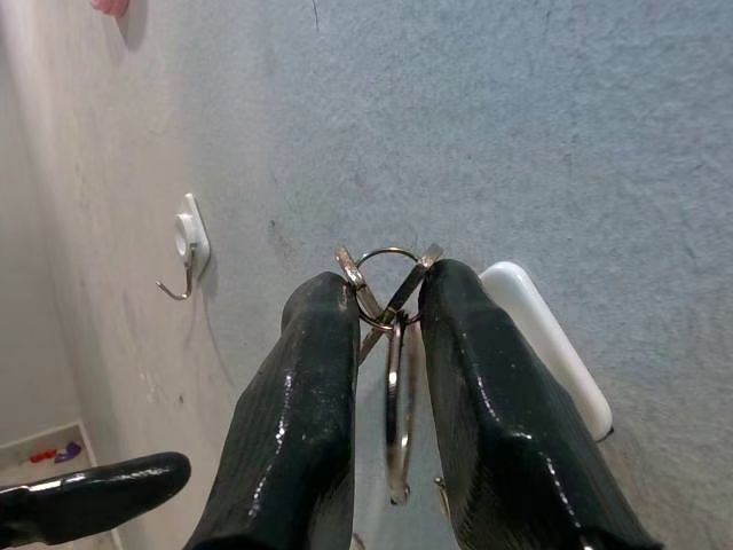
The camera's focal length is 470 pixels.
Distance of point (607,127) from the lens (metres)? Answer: 0.082
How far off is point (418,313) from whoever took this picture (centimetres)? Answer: 11.6
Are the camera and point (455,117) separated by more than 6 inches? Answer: No
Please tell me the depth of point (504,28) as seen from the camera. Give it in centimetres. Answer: 9.4
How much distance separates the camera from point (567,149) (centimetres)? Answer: 8.8
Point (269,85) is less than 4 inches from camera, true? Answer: No
